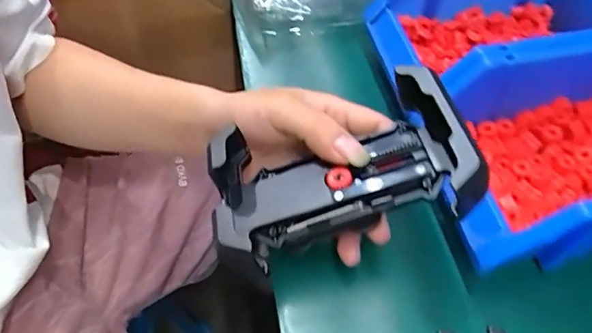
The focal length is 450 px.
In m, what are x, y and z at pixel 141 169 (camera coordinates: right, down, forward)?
(-0.188, 0.004, 0.554)

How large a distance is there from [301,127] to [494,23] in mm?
248

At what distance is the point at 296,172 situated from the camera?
277 millimetres

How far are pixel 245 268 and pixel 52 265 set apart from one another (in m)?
0.573

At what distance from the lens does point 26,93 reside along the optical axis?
380 mm

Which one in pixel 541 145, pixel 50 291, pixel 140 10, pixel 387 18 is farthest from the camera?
pixel 140 10

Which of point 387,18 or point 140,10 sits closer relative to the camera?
point 387,18

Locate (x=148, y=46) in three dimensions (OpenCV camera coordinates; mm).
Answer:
(-166, -134, 511)

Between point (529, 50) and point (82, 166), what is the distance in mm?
486

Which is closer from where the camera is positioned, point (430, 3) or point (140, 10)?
point (430, 3)

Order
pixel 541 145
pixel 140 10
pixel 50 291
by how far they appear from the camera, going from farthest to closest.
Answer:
pixel 140 10 → pixel 50 291 → pixel 541 145

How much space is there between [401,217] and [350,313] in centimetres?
7.5

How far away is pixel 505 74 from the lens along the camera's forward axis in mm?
308

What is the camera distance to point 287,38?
0.433 meters

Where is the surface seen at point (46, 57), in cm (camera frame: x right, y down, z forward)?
(-20.8, -9.1, 37.8)

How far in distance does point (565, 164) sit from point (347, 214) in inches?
7.02

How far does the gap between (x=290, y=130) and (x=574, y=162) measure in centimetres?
20.4

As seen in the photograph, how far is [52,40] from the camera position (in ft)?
1.282

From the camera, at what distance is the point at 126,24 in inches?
19.26

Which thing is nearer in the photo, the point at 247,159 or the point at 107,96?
the point at 247,159

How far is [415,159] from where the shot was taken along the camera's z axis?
0.251m

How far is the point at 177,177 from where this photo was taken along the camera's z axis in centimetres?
56.3

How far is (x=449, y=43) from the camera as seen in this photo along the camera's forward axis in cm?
38.7
